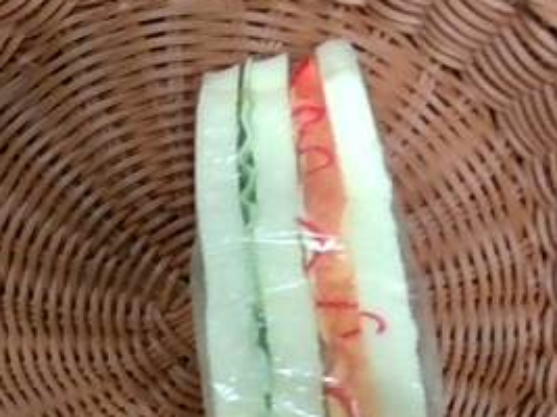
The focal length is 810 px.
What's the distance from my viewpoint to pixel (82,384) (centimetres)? ~27.7 cm
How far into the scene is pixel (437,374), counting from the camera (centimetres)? ~18.9 cm
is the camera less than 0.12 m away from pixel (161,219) Nope
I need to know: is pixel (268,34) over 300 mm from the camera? Nope
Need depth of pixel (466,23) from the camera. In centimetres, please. ~23.6 cm
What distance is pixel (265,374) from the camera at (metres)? ~0.187 m
